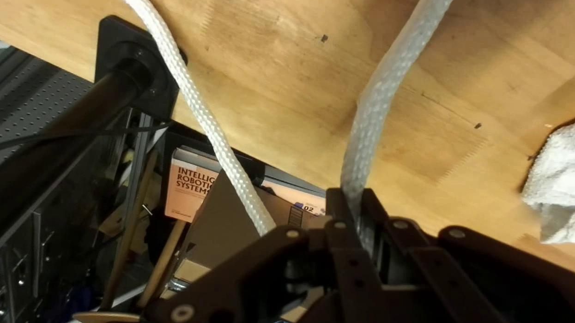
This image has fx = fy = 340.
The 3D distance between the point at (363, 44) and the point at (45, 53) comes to 298 millimeters.
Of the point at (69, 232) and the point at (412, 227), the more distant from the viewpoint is the point at (69, 232).
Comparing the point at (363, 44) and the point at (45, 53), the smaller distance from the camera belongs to the point at (363, 44).
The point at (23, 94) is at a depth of 963 millimeters.
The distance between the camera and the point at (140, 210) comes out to 1463 millimeters.
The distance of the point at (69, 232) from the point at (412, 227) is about 1328 millimeters.
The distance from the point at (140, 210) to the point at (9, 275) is 617 millimeters.
